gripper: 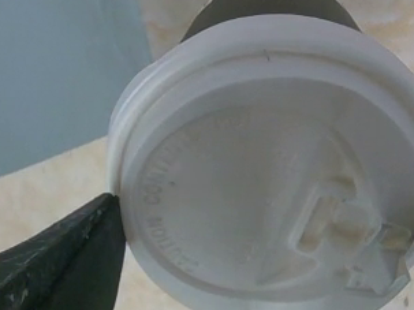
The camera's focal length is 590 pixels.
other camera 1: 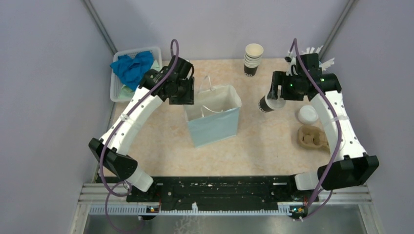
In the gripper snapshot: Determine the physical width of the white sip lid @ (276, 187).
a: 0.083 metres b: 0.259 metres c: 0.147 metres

a

